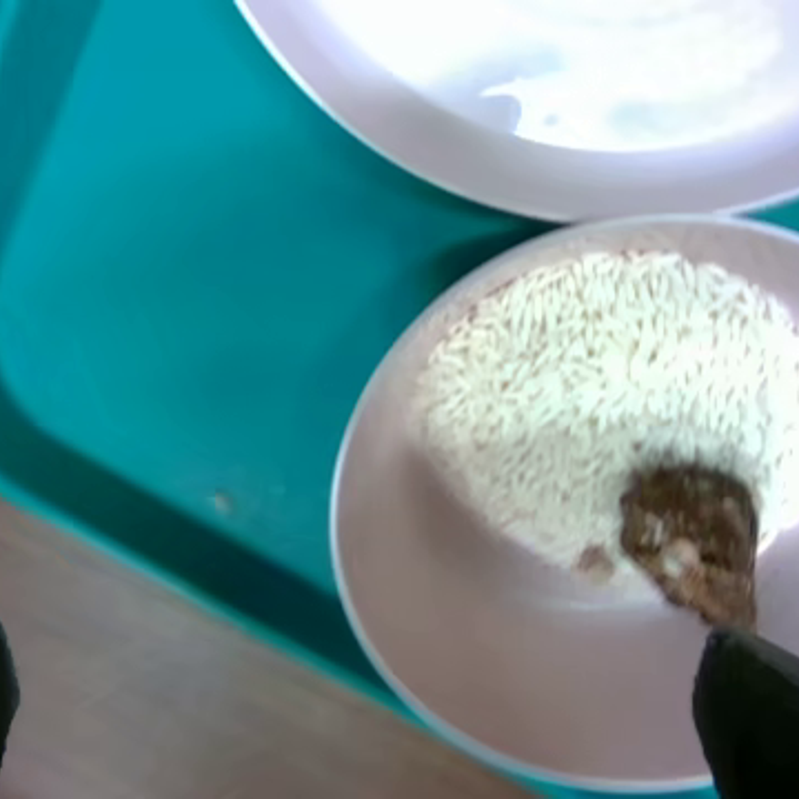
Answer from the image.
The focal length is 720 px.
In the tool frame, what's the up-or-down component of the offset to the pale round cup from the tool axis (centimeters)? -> down: 6.1 cm
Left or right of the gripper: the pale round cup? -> right
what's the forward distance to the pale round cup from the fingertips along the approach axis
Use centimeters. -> 5.7 cm
